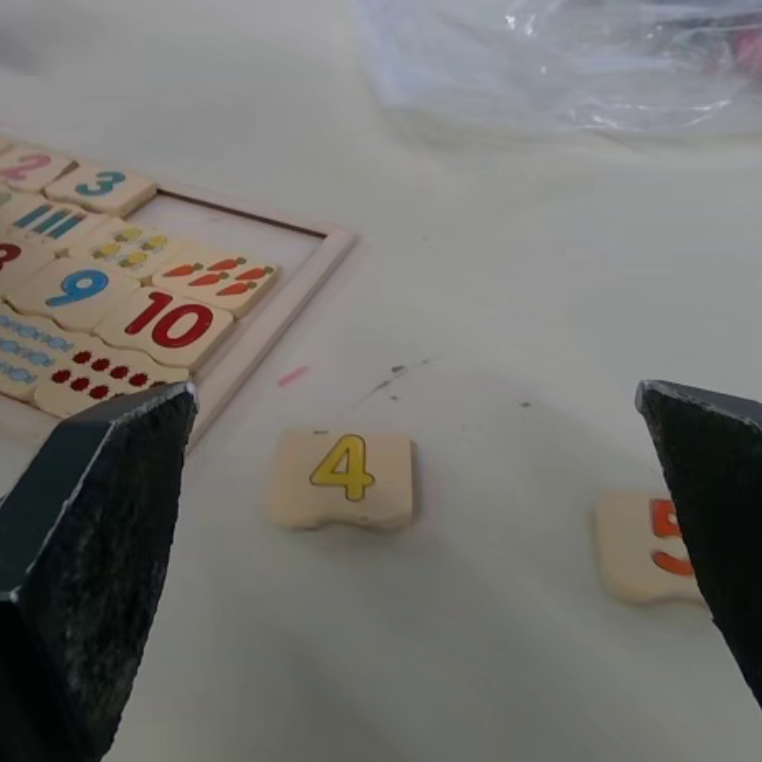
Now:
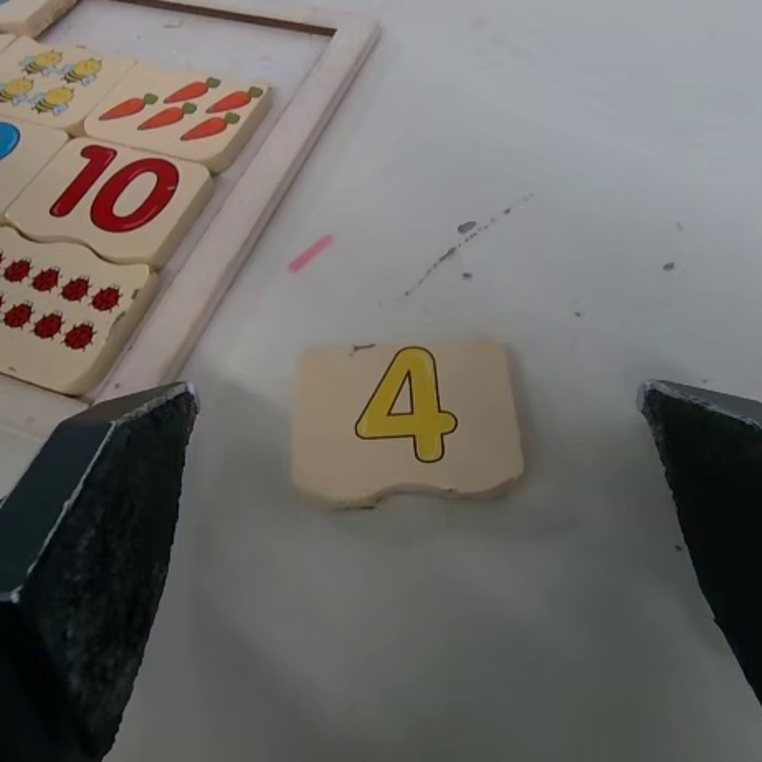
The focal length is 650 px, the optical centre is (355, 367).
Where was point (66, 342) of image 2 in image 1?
hidden
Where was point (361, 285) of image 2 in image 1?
[324, 397]
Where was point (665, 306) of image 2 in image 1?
[518, 427]
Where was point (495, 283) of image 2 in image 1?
[411, 404]
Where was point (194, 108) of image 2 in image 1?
[227, 275]
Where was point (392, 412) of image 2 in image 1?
[334, 471]
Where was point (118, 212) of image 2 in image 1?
[170, 335]
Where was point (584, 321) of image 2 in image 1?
[465, 431]
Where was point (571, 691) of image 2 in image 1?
[425, 639]
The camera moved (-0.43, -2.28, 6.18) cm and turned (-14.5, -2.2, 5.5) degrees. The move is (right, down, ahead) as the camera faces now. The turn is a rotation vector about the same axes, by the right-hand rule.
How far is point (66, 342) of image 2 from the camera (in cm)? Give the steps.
Same point in image 1: hidden, so can't triangulate
Depth ≈ 11.3 cm
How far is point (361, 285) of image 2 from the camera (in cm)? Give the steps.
Same point in image 1: (324, 397)
Lens distortion: small
Corrected for the turn = (324, 397) rotated by (14.5, 2.2, -5.5) degrees = (344, 233)
Shift in y = 233 - 285 = -52 px
Pixels from centre = 233 - 367 = -134 px
Depth = (focal length · move down - pixels from centre · move ahead) / shift = (650 · (-2.28) - (-134) · 6.18) / (-52) = (-1482 - (-828.12)) / (-52) = -653.88 / (-52) = 12.6 cm
